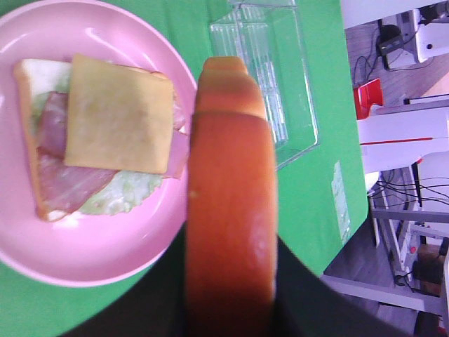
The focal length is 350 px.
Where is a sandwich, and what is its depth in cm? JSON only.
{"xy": [103, 122], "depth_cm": 25.9}
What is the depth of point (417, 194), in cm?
382.6
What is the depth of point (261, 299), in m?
0.068
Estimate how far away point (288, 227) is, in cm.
50.9
